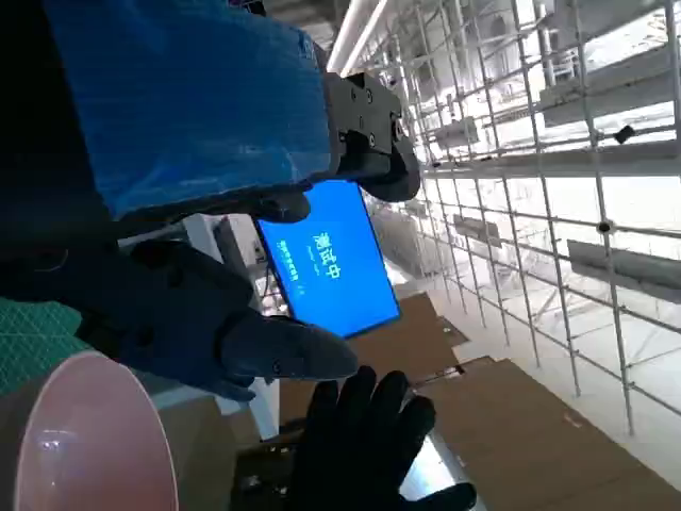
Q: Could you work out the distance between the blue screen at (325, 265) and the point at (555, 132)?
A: 2.71 m
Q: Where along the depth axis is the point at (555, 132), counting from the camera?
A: 3.22 m
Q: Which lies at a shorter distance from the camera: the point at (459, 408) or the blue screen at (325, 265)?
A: The blue screen at (325, 265)
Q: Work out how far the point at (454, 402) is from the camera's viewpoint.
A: 3.32 m
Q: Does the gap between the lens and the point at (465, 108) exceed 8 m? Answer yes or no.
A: No
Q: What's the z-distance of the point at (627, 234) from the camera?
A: 2.91 m
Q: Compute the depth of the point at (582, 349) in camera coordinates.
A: 3.54 m
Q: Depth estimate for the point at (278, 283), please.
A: 1.39 m
